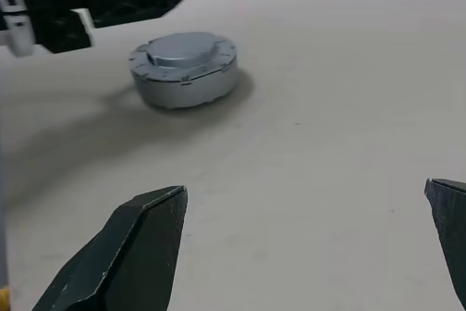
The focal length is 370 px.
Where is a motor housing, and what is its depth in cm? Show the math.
Pixel: (185, 68)
Edge pixels: (132, 77), (236, 62)
Size in the image = √((236 - 132)² + (77 - 62)²) = 105 px
True size ≈ 8.5 cm
Depth = focal length × true size / size in the image = 370 × 8.5 / 105 = 30.0 cm
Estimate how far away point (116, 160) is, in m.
0.255
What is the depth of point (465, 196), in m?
0.085
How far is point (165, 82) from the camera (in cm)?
28.1
